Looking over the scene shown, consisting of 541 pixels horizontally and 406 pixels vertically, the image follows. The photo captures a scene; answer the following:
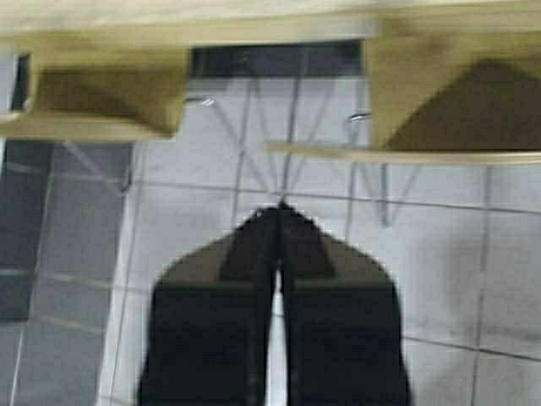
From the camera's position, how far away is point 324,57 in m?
1.177

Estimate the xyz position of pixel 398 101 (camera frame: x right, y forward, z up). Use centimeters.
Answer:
(14.8, 77.4, 12.5)

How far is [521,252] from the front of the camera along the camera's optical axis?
3.377 ft

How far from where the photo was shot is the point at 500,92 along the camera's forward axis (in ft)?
2.402

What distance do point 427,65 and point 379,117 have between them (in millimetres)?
100

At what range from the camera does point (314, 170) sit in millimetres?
1192

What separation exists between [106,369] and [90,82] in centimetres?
71.2

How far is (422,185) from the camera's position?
3.647 feet

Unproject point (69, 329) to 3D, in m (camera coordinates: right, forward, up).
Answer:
(-0.551, 1.333, -0.343)

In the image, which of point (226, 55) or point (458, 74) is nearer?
point (458, 74)

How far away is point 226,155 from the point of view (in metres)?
1.268

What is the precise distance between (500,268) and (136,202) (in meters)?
0.842

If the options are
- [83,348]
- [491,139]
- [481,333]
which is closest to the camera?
[491,139]

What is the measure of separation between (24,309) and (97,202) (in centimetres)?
32.9

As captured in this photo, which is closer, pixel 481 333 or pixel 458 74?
pixel 458 74

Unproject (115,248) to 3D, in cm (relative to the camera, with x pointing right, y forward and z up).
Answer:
(-43.8, 133.5, -14.3)

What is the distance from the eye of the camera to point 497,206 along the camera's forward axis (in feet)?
3.447

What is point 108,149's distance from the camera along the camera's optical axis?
137.6 centimetres

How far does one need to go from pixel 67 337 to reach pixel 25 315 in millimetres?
136

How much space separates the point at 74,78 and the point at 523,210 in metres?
0.871

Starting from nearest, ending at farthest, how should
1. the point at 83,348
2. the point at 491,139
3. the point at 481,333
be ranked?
the point at 491,139
the point at 481,333
the point at 83,348

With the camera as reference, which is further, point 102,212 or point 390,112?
point 102,212

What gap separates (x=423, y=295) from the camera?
108.1 centimetres
